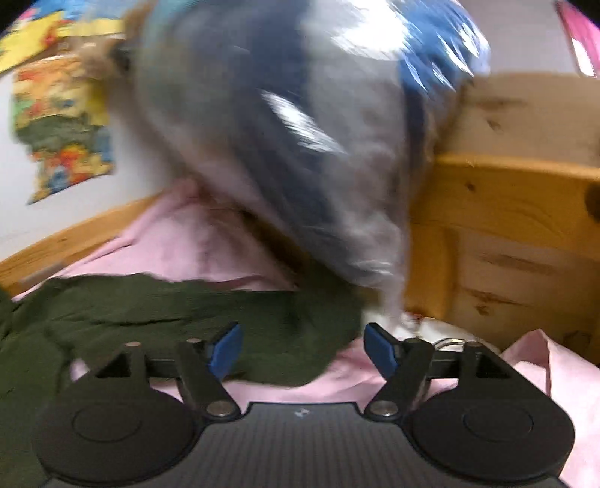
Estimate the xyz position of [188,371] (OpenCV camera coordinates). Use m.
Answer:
(-0.033, 0.031, 0.071)

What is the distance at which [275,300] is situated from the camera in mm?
247

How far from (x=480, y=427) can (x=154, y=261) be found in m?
0.38

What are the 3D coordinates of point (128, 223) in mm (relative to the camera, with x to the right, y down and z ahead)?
(-357, -81, 477)

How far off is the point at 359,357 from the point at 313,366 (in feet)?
0.12

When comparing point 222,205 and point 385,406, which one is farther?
point 222,205

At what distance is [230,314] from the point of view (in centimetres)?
24.5

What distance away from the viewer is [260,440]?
0.05 m

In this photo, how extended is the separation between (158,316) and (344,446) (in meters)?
0.27

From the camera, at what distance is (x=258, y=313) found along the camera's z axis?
0.24 metres

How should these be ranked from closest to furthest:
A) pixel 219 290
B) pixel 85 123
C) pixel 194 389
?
pixel 194 389
pixel 219 290
pixel 85 123

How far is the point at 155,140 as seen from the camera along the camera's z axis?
530mm

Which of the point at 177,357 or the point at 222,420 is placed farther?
the point at 177,357

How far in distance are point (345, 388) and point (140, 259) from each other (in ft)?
1.18

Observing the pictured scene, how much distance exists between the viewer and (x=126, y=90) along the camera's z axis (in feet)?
1.47

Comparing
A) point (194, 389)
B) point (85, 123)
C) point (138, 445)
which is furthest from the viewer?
point (85, 123)

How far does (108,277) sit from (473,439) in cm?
42.5

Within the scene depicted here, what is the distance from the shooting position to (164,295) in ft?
0.89

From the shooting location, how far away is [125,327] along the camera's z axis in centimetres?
24.9

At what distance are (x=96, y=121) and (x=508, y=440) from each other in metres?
0.74

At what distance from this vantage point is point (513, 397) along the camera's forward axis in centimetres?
5.0

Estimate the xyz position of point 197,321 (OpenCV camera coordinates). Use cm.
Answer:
(-10.3, 5.5, 24.9)

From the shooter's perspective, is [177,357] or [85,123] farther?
[85,123]
